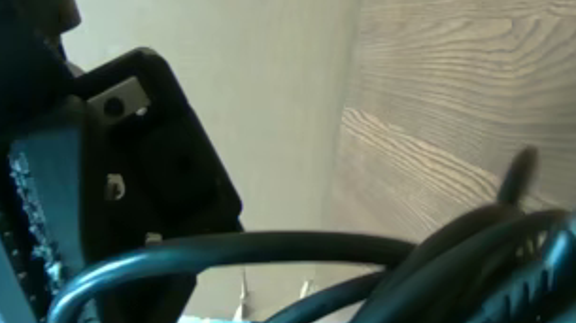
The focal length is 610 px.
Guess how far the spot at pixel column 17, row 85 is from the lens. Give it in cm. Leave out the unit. 16.8
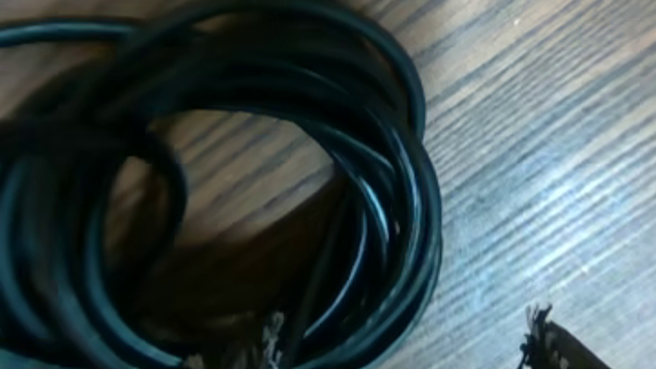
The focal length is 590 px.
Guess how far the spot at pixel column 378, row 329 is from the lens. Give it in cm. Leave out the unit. 14.3
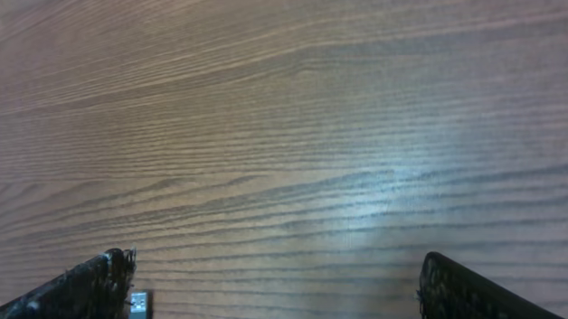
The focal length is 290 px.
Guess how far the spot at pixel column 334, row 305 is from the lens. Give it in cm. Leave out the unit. 18.3
